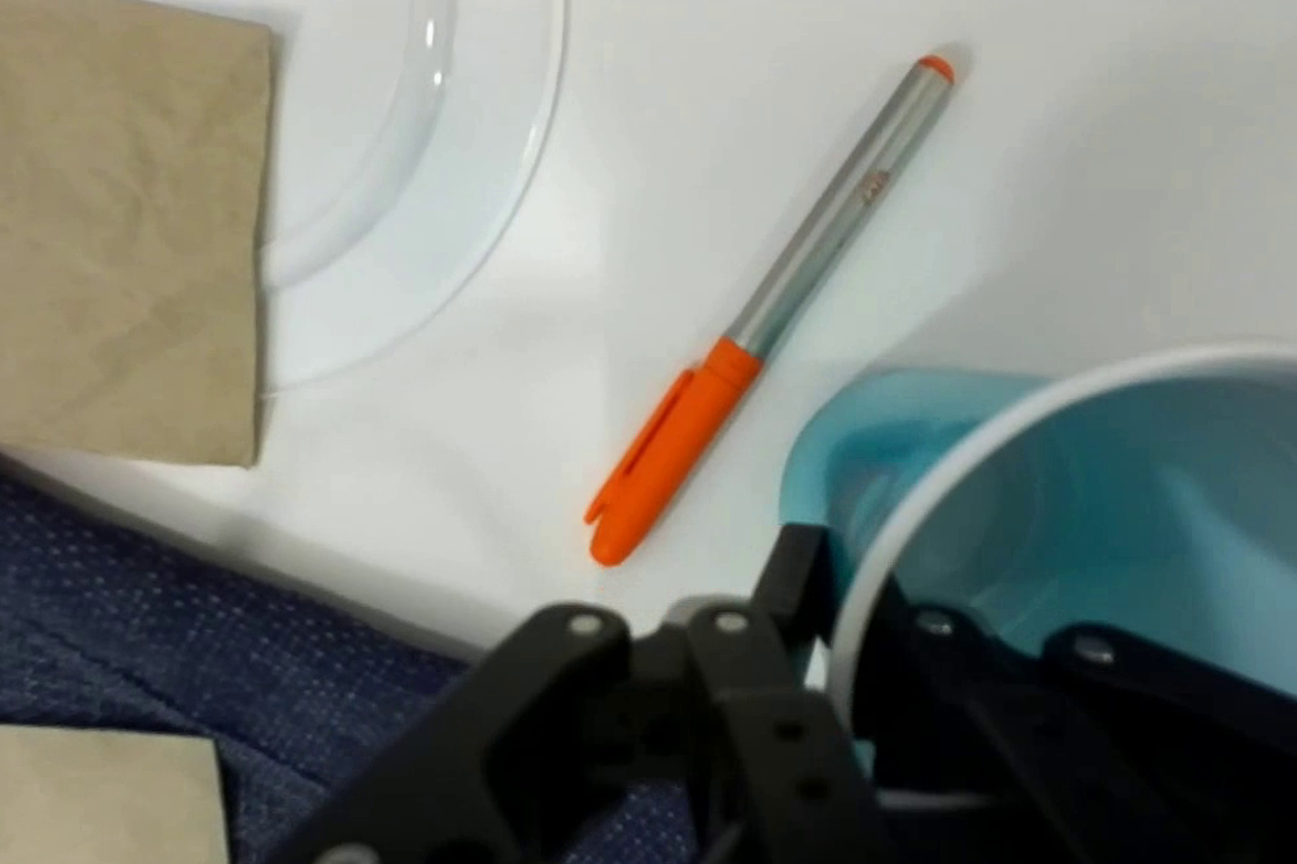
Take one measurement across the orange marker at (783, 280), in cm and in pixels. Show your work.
Physical span ≈ 13.9 cm
Endpoints: (593, 555), (938, 58)
Apparent span = sqrt((938 - 593)^2 + (555 - 58)^2) = 605 px
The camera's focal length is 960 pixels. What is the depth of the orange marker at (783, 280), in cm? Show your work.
Distance = focal length * physical span / apparent span = 960 * 13.9 / 605 = 22.1 cm
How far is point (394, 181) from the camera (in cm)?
22.6
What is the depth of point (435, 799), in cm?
9.4
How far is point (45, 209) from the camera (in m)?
0.224
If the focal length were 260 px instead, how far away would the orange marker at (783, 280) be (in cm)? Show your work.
Distance = focal length * physical span / apparent span = 260 * 13.9 / 605 = 6.0 cm
